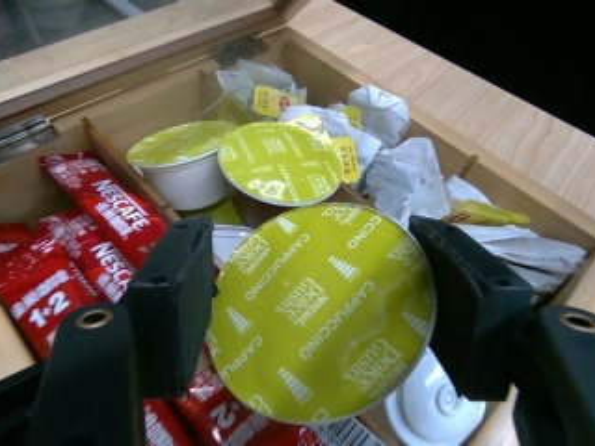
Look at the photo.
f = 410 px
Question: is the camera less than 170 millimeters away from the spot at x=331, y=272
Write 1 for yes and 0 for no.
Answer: 1

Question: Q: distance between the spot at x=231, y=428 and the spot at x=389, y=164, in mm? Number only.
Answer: 153

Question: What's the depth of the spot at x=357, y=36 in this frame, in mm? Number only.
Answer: 418

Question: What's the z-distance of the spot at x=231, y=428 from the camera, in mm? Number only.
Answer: 116

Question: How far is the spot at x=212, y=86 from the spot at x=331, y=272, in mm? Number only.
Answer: 170

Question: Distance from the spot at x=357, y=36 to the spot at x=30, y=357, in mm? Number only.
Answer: 405

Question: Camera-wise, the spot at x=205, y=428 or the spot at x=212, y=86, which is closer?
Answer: spot at x=205, y=428

